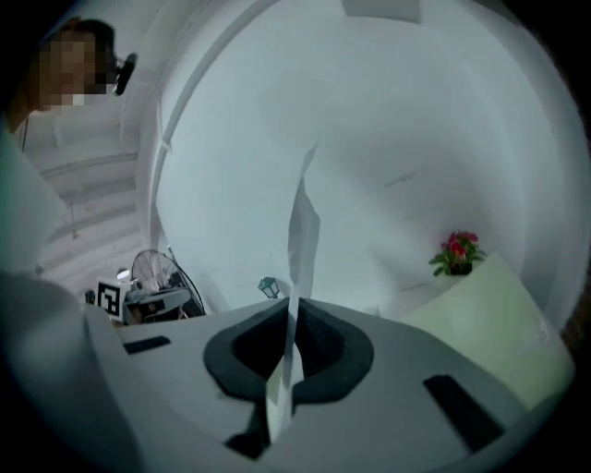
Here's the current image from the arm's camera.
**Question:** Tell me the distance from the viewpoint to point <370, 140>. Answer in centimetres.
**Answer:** 27.9cm.

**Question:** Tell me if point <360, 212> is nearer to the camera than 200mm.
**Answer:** No.

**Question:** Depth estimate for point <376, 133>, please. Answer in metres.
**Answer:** 0.267m.

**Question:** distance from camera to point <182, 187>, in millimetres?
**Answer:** 797mm.

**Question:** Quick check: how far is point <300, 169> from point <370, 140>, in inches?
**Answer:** 8.0in.

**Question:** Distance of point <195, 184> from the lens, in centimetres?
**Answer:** 69.4cm.

